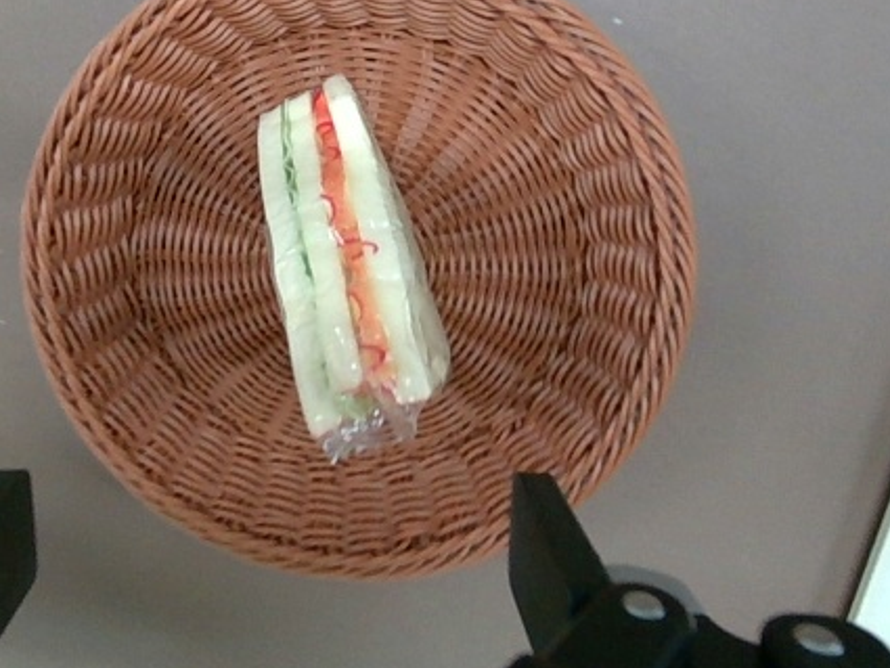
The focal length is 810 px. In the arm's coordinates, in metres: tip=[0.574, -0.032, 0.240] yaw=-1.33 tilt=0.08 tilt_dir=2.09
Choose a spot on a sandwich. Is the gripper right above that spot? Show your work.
Sandwich: at (348, 273)
Going straight down, the gripper lands at: (330, 299)
Offset right in the image ≈ 0.006 m
Offset up in the image ≈ 0.008 m
Image right, in the arm's axes = (cos(yaw), sin(yaw)) = (cos(-1.33), sin(-1.33)) = (0.238, -0.971)
Image up, in the arm's axes = (-sin(yaw), cos(yaw)) = (0.971, 0.238)
Move = offset right × image right + offset up × image up = 0.006 × (0.238, -0.971) + 0.008 × (0.971, 0.238) = (0.009, -0.004) m
New position = tip + move = (0.574, -0.032) + (0.009, -0.004) = (0.583, -0.036) m
Length of the move = √(0.009² + (-0.004)²) = 0.010 m
Lined up (within 0.02 m)? 0.010 < 0.02, so yes
